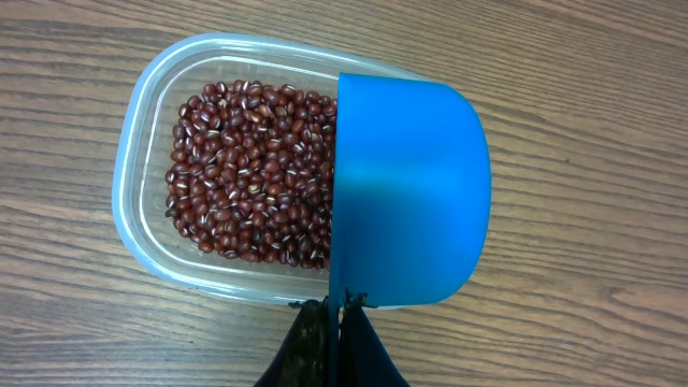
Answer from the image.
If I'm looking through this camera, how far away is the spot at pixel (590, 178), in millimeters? 261 mm
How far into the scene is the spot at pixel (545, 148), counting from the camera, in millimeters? 257 mm
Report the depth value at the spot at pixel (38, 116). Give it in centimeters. 20.6 cm
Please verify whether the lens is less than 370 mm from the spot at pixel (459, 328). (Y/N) Y
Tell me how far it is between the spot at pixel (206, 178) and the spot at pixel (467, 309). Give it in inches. 7.5 in
